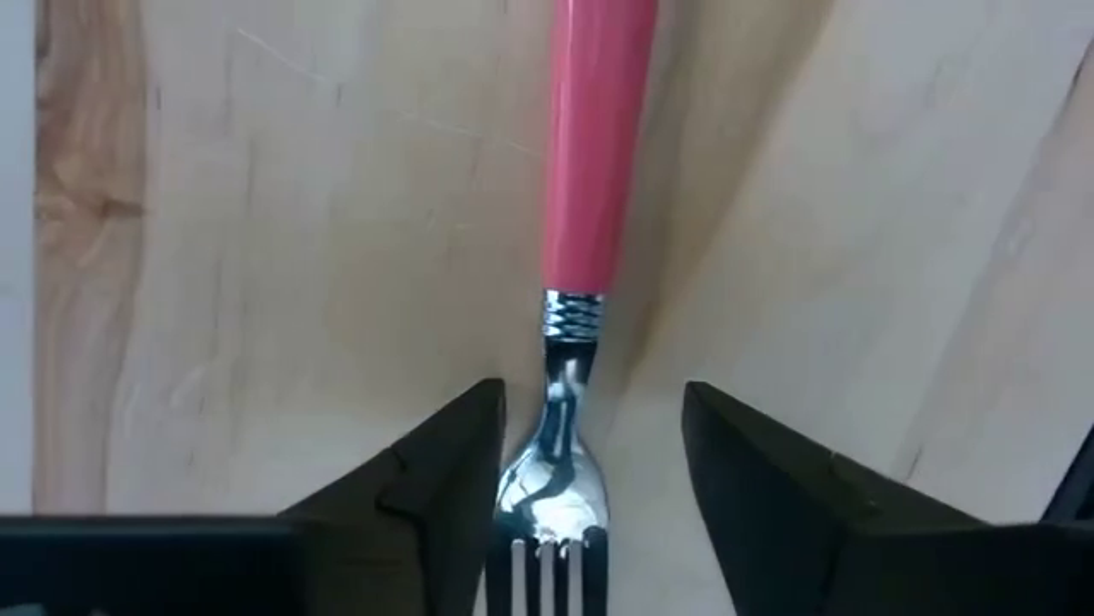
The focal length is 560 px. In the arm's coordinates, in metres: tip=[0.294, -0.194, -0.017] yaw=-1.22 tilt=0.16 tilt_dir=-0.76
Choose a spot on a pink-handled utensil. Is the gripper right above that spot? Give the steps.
Pink-handled utensil: at (549, 550)
Where the gripper would land: (602, 408)
Offset right in the image ≈ -0.012 m
Offset up in the image ≈ -0.026 m
Image right, in the arm's axes = (cos(yaw), sin(yaw)) = (cos(-1.22), sin(-1.22)) = (0.344, -0.939)
Image up, in the arm's axes = (-sin(yaw), cos(yaw)) = (0.939, 0.344)
Move = offset right · image right + offset up · image up = -0.012 · (0.344, -0.939) + (-0.026) · (0.939, 0.344) = (-0.029, 0.002) m
Target = tip + move = (0.294, -0.194) + (-0.029, 0.002) = (0.265, -0.192) m
Length of the move = √((-0.029)² + 0.002²) = 0.029 m
Lined up (within 0.02 m)? 0.029 ≥ 0.02, so no
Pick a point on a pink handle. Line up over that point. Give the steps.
Pink handle: at (602, 26)
Where the gripper would land: (602, 408)
Offset right in the image ≈ -0.004 m
Offset up in the image ≈ 0.068 m
Image right, in the arm's axes = (cos(yaw), sin(yaw)) = (cos(-1.22), sin(-1.22)) = (0.344, -0.939)
Image up, in the arm's axes = (-sin(yaw), cos(yaw)) = (0.939, 0.344)
Move = offset right · image right + offset up · image up = -0.004 · (0.344, -0.939) + 0.068 · (0.939, 0.344) = (0.062, 0.027) m
Target = tip + move = (0.294, -0.194) + (0.062, 0.027) = (0.356, -0.167) m
Length of the move = √(0.062² + 0.027²) = 0.068 m
Lined up already (within 0.02 m)? 0.068 ≥ 0.02, so no
